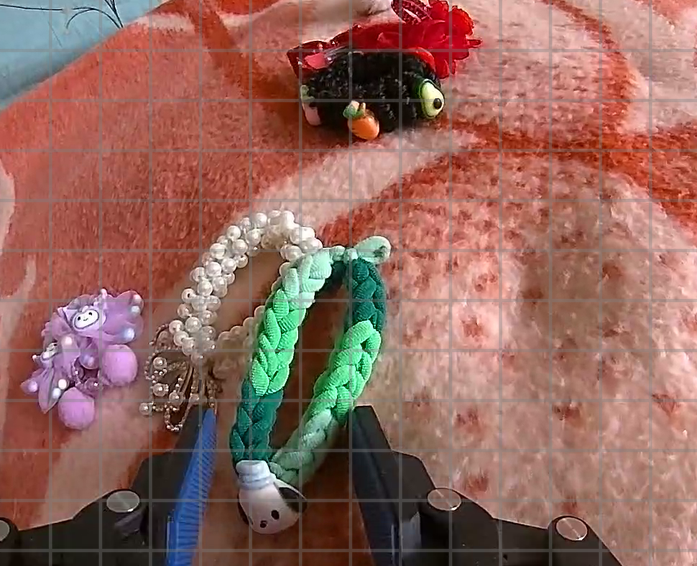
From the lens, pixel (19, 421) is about 182 millimeters away.
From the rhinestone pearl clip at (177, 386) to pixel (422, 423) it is 86 millimeters.
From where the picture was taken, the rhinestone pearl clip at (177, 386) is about 145 millimeters away.
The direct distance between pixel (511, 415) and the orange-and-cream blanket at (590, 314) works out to 38 millimeters.
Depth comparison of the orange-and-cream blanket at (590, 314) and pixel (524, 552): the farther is the orange-and-cream blanket at (590, 314).
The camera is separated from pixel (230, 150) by 217 millimeters.
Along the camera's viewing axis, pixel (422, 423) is 115 millimeters out.
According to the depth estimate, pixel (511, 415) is 107 millimeters from the camera.
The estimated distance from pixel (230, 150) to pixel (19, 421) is 188 millimeters.
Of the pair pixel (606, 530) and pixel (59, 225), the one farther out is pixel (59, 225).
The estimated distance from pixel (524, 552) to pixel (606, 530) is 26 millimeters.
